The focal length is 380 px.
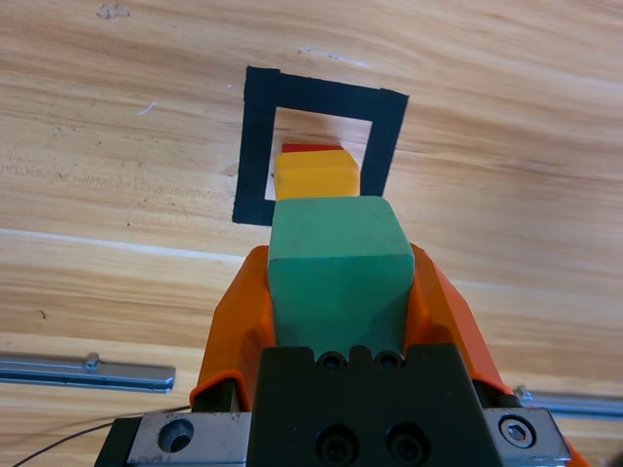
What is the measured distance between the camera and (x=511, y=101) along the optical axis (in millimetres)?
249

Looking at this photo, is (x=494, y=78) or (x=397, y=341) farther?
(x=494, y=78)

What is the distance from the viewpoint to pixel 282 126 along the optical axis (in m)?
0.246

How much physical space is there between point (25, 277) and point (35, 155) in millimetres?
96

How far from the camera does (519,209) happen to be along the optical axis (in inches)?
11.16

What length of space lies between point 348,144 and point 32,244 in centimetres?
23.2

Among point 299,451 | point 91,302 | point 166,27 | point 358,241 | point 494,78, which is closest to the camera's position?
point 299,451

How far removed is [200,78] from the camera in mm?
230

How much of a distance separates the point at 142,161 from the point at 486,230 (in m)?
0.250

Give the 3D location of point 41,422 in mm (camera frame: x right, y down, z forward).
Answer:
(-242, 168, 341)

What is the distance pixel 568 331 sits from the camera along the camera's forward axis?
13.41 inches

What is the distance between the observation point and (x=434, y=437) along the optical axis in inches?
2.46

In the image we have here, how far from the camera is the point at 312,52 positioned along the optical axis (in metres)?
0.228

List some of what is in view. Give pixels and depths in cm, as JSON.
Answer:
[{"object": "tape square", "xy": [255, 146], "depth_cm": 25.0}, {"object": "metal strip", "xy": [83, 370], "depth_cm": 30.5}, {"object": "green cube", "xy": [340, 268], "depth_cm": 10.7}, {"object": "yellow cube", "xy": [316, 175], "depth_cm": 17.9}]

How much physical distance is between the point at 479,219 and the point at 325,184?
15.8cm

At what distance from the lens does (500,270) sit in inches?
12.06

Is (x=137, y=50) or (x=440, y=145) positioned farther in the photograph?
(x=440, y=145)

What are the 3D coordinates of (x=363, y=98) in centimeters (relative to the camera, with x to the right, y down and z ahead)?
(3.4, -8.7, 24.2)
